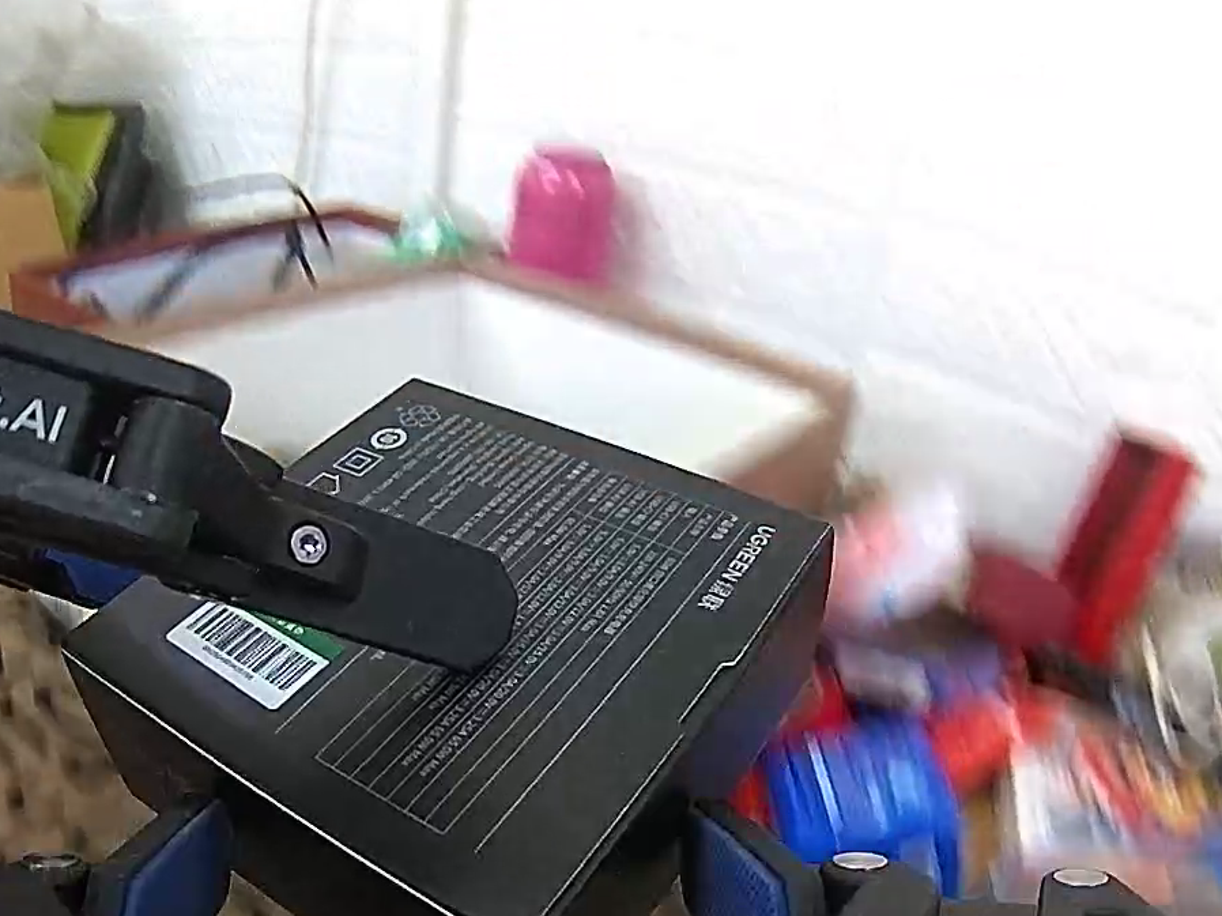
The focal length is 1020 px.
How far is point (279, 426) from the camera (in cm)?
54.5
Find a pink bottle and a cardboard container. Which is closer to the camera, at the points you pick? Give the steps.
Pink bottle: at (564, 185), depth ~ 57.6 cm
Cardboard container: at (481, 830), depth ~ 12.0 cm
Comparison: 12.0 < 57.6
Closer: cardboard container
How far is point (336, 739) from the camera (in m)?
0.132
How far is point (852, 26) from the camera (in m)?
0.473
